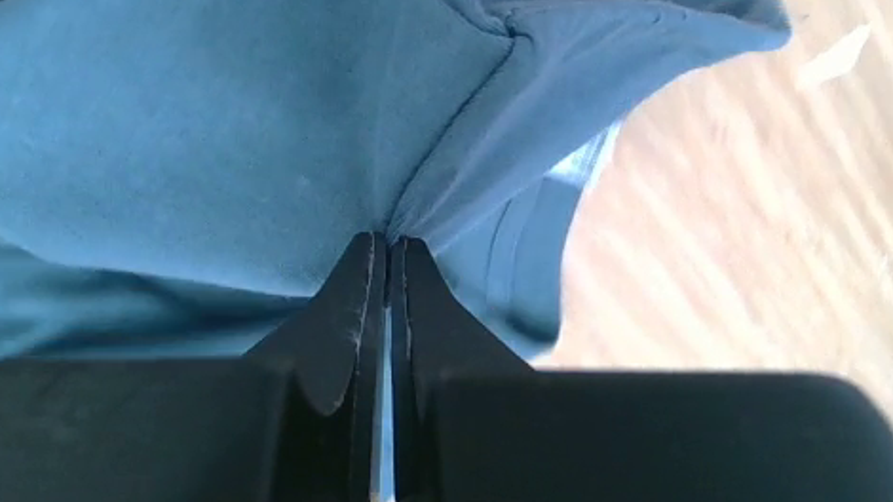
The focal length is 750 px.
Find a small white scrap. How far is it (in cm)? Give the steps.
Location: (836, 61)
Opposite edges: (799, 87), (869, 37)
Span in the image = √((869 − 799)² + (87 − 37)²) = 86 px
Physical span ≈ 3.2 cm
Depth = focal length × physical span / span in the image = 750 × 3.2 / 86 = 27.9 cm
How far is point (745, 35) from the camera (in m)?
0.25
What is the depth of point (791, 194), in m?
0.32
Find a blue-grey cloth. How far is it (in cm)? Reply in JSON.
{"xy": [147, 33], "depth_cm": 19.6}
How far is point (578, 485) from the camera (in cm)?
3.1
